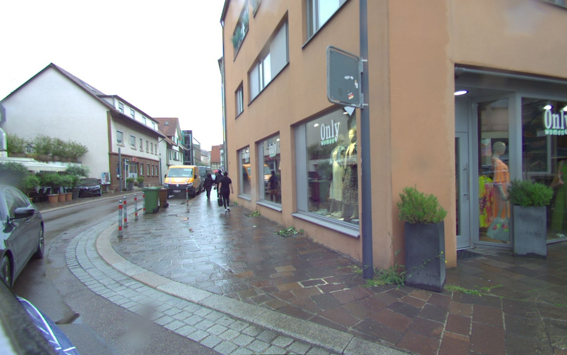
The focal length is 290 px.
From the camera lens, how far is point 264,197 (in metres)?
10.6

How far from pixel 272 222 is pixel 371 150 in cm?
568

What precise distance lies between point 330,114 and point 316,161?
6.93ft

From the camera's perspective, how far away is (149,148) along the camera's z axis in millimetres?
37549

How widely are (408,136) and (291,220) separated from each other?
170 inches

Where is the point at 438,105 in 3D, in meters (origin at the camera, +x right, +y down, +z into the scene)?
(2.26, -0.97, 4.16)

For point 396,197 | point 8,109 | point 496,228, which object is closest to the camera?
point 396,197

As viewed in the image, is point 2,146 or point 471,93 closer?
point 471,93

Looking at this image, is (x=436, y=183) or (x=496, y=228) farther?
(x=496, y=228)

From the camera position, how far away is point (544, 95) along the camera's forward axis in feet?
16.6

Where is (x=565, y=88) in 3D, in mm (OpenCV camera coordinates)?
(5114, -1528, 5251)

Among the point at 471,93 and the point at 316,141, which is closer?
the point at 471,93

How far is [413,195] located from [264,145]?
7.17 meters

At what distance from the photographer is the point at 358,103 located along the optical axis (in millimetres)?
4222

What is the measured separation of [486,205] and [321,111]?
3.55 meters

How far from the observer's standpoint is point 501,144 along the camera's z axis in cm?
514

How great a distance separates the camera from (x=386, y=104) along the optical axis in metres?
4.03

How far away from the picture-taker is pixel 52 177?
60.3 feet

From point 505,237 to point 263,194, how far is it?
23.8 ft

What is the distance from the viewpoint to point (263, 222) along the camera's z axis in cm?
968

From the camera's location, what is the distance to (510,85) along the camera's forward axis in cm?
484

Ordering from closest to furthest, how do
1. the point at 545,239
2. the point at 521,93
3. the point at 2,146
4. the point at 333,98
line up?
the point at 333,98
the point at 545,239
the point at 521,93
the point at 2,146

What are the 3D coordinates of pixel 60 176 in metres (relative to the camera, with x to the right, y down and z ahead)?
(-15.13, 0.03, 20.40)
